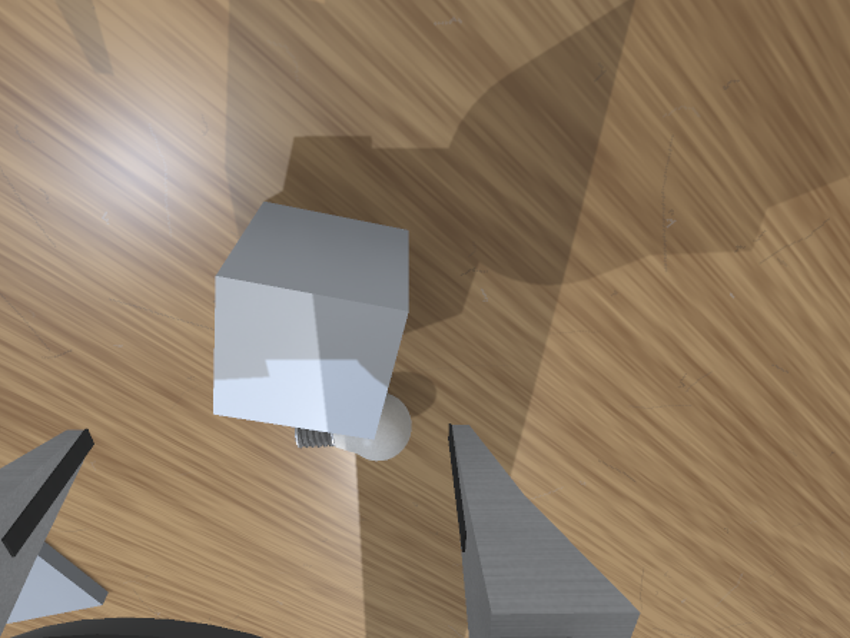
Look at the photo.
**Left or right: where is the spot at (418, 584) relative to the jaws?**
right

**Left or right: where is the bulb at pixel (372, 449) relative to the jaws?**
right

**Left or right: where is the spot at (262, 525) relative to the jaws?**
left

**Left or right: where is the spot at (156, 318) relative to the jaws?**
left

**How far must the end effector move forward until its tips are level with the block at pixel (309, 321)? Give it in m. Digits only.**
0.012

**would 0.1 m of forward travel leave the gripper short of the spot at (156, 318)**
No

